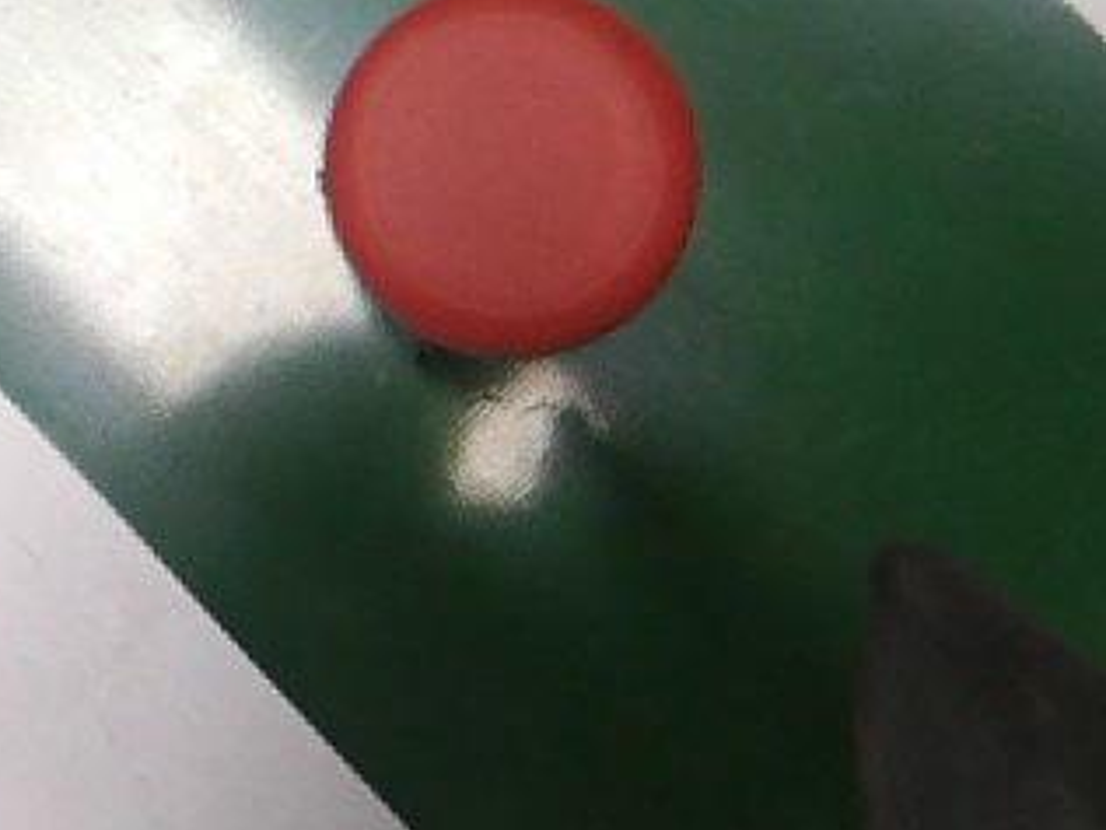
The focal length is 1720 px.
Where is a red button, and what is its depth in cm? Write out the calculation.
Location: (512, 134)
Edges: (327, 168), (698, 168)
Apparent size = 698 − 327 = 371 px
Actual size ≈ 3.2 cm
Depth = focal length × actual size / apparent size = 1720 × 3.2 / 371 = 14.8 cm
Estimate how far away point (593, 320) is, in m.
0.147
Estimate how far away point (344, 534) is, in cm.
24.1
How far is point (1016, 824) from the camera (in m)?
0.093
